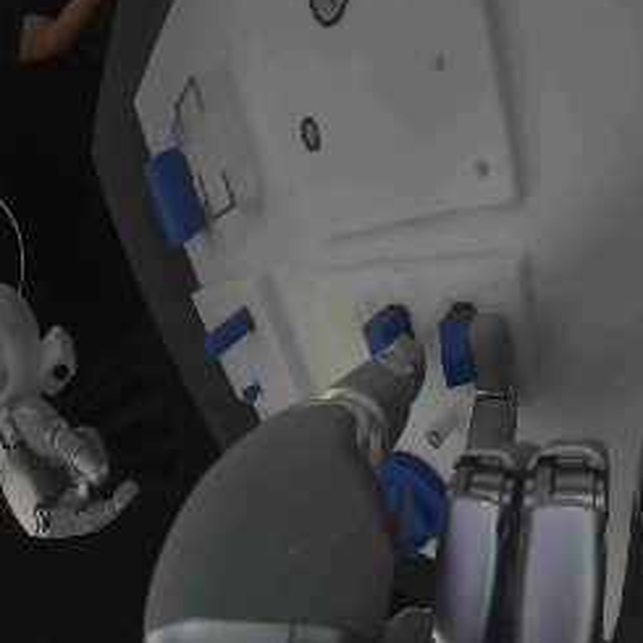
The extra depth of pixel 195,339 over the small blue peg located at 457,339 is 383 mm.
The extra depth of pixel 318,287 over pixel 457,72 is 104 mm.
The extra depth of pixel 276,324 over pixel 421,166 is 139 mm.
The extra depth of pixel 169,124 over pixel 253,237 is 38 mm.
